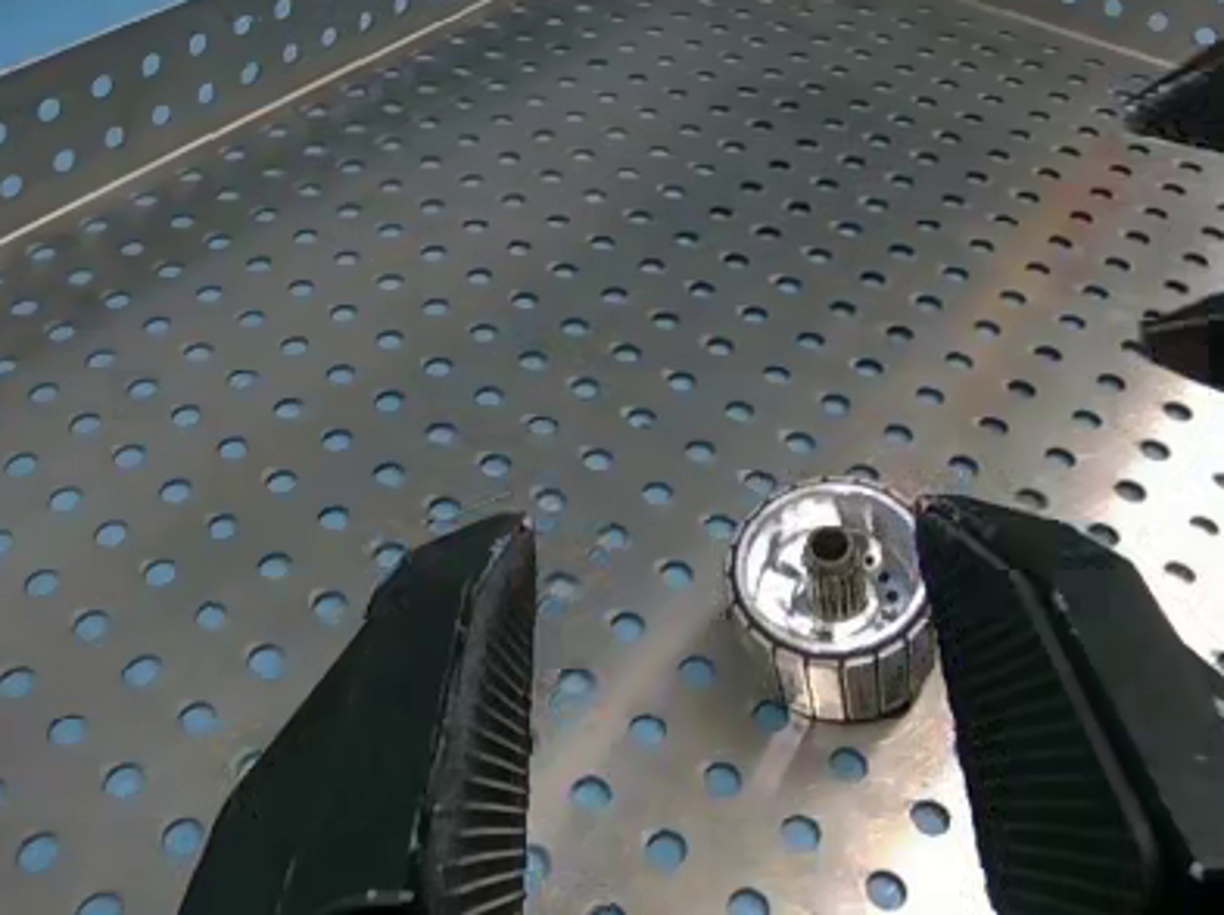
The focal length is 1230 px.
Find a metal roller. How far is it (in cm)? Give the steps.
Pixel: (830, 595)
Edge pixels: (807, 486), (854, 721)
Apparent span = √((854 − 807)² + (721 − 486)²) = 240 px
Actual span ≈ 4.1 cm
Distance from the camera = focal length × actual span / apparent span = 1230 × 4.1 / 240 = 21.0 cm
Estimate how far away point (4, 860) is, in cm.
18.3
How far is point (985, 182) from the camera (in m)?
0.34
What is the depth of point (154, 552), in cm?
23.1
